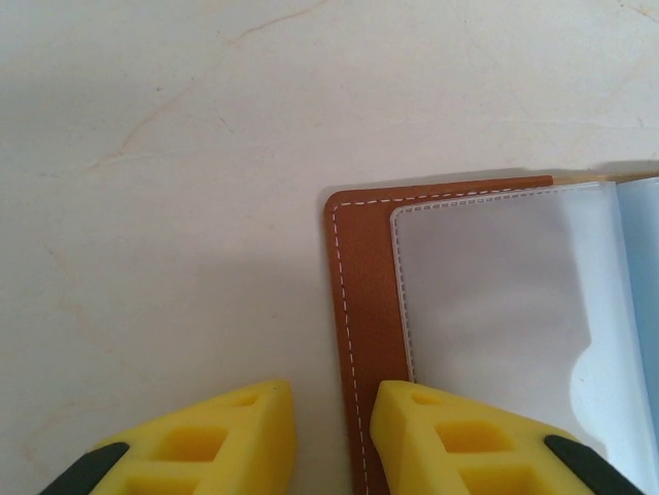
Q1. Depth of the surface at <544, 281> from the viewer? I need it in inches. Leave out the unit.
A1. 3.9

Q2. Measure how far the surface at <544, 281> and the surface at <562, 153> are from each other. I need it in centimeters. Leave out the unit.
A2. 3.3

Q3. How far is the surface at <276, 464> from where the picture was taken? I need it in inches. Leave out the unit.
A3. 3.0

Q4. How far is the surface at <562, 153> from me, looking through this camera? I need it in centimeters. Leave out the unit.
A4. 10.2

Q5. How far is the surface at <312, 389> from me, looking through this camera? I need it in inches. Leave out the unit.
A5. 3.5

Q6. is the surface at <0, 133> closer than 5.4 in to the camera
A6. Yep.

